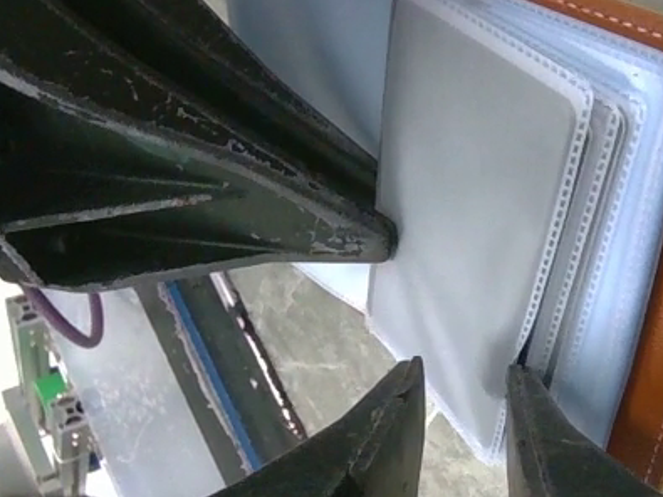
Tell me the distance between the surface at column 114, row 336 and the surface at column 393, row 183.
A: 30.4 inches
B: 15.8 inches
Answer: B: 15.8 inches
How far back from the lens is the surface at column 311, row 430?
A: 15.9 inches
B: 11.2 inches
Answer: B: 11.2 inches
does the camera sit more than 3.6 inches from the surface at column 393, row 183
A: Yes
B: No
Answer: A: Yes
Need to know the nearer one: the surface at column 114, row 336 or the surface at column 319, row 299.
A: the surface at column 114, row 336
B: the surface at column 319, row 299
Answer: B: the surface at column 319, row 299
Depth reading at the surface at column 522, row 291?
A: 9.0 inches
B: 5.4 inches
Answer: B: 5.4 inches
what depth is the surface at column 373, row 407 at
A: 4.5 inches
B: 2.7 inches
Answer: A: 4.5 inches
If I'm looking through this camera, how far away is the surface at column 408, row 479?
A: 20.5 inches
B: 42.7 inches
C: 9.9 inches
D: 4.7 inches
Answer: D: 4.7 inches
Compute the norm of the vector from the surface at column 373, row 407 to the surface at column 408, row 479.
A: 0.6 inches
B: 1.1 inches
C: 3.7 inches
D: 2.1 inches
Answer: A: 0.6 inches
